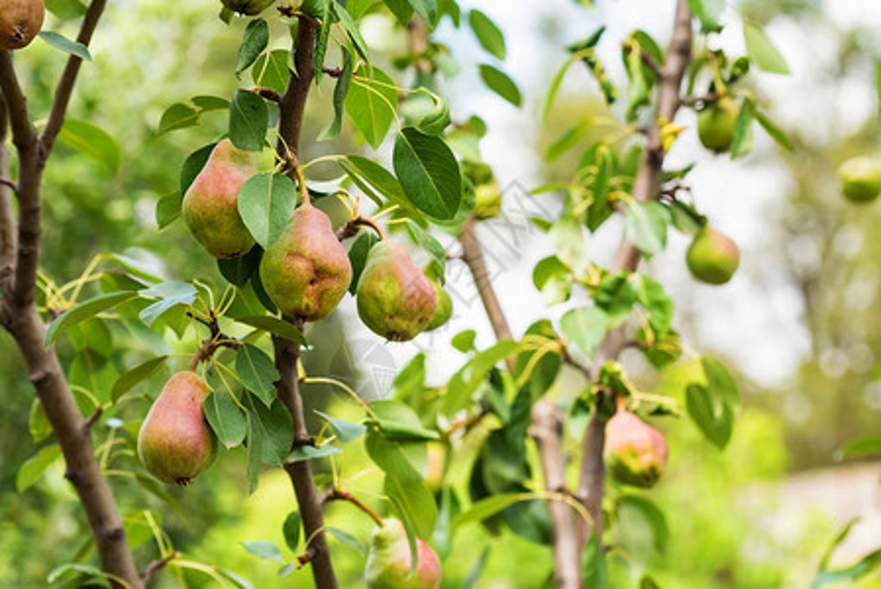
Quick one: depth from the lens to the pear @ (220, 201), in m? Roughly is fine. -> 1.03 meters or so.
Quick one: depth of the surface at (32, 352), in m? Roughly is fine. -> 1.35 meters or so.
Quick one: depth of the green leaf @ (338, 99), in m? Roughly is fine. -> 1.03 meters or so.
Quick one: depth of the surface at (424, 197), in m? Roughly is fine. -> 1.11 meters or so.
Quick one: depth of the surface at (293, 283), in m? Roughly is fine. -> 1.01 meters or so.
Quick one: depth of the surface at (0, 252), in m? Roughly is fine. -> 1.36 meters or so.
